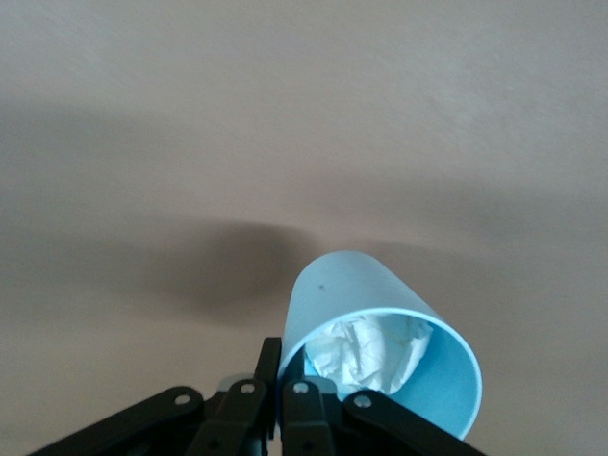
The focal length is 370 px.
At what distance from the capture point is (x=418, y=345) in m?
0.164

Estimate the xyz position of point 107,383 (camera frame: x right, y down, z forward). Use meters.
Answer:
(-0.150, 0.118, 0.281)

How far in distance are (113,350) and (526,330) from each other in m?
0.322

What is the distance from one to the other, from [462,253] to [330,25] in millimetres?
178

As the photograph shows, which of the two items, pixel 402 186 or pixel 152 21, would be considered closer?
pixel 152 21

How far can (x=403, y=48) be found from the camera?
0.743ft

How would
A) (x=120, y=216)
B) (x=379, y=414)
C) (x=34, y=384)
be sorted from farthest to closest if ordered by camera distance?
1. (x=34, y=384)
2. (x=120, y=216)
3. (x=379, y=414)

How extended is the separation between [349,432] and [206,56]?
20.8cm

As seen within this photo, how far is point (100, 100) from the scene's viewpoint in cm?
22.1

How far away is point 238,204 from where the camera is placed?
0.812 feet

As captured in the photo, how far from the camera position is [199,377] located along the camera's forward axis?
11.26 inches

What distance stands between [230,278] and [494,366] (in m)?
0.229

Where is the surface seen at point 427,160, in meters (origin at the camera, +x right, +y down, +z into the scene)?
(0.083, -0.045, 0.249)

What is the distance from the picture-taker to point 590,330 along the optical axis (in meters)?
0.301

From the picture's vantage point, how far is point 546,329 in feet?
0.976

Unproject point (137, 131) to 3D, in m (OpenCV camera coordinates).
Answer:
(-0.102, -0.059, 0.228)

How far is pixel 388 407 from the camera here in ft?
0.356

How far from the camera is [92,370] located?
10.88 inches

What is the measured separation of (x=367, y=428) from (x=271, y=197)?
169 millimetres

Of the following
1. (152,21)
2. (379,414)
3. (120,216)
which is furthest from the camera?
(120,216)

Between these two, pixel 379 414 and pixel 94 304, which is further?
pixel 94 304

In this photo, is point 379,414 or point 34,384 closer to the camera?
point 379,414

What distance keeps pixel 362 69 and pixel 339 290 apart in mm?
148
